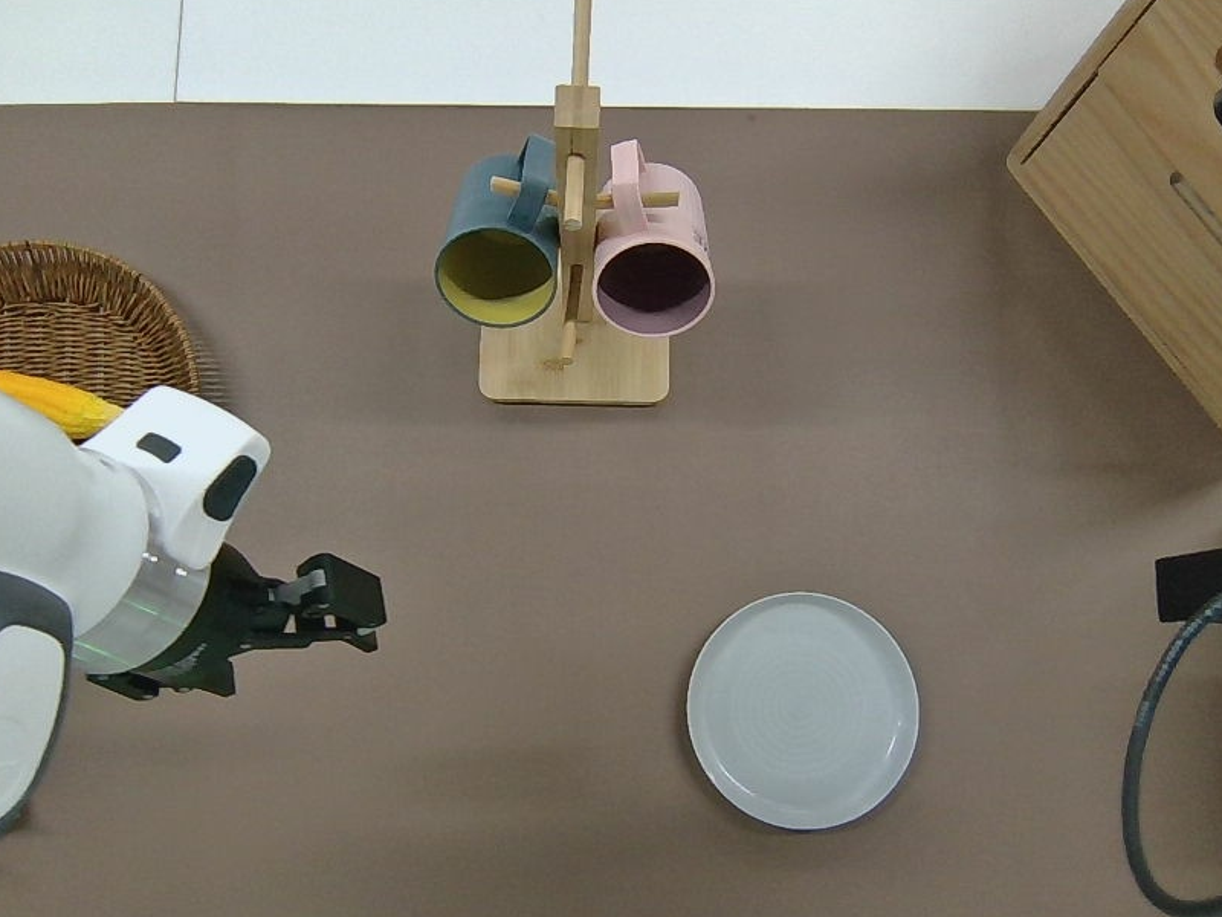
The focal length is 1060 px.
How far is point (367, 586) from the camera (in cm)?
58.4
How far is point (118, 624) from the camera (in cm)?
43.1
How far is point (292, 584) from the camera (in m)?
0.542
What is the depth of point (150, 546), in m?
0.433
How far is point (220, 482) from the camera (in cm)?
46.4
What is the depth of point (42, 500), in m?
0.375
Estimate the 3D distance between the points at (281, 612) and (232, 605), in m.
0.039
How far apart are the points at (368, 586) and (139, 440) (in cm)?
15.6
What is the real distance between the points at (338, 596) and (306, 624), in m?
0.042
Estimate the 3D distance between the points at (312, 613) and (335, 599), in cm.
4.3
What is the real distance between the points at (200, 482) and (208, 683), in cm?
20.0
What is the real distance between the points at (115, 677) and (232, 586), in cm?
10.9
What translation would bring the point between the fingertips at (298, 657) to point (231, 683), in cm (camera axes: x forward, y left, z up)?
0.0, 4.0, -1.6
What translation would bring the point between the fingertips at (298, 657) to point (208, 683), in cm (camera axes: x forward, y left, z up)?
-2.6, 4.4, -1.1
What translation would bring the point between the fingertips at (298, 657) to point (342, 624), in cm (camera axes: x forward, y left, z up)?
-5.5, -4.1, 2.7
